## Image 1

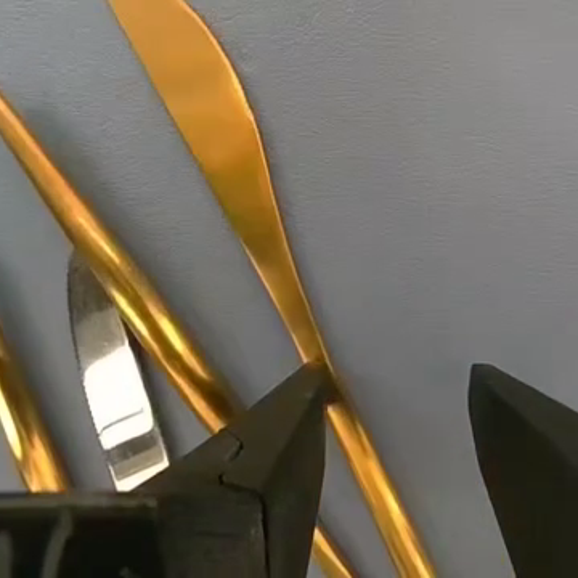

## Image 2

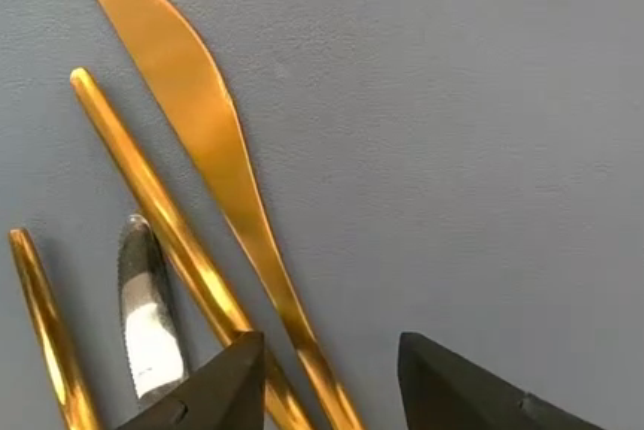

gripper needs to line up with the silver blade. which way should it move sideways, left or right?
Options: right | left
left
